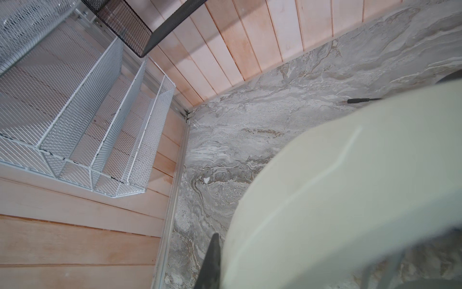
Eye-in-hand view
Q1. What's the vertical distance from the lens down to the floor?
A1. 13.1 in.

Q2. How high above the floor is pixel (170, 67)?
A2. 5.9 in.

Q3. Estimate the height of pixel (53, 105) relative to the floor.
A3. 12.4 in.

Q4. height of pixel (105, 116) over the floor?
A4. 9.0 in.

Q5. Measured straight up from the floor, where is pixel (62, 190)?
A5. 9.0 in.

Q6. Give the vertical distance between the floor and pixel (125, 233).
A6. 2.7 in.

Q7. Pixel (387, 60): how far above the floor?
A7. 0.0 in.

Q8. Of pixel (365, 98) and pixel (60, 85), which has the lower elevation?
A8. Pixel (365, 98).

